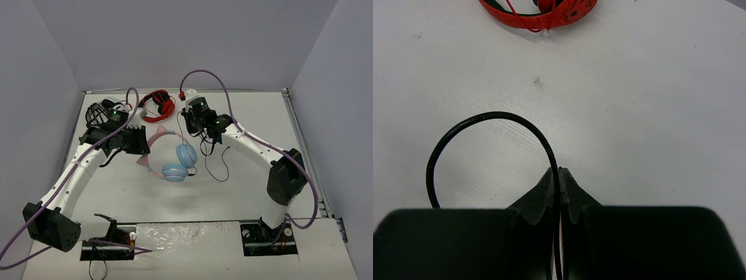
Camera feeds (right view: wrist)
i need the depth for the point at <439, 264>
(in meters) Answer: Depth: 0.029 meters.
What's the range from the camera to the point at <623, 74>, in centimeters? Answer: 33.7 centimeters from the camera.
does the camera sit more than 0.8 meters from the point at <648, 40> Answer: No
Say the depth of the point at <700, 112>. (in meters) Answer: The depth is 0.334 meters.
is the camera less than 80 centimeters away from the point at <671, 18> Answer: Yes
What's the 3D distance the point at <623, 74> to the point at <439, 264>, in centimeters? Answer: roughly 34.6 centimeters
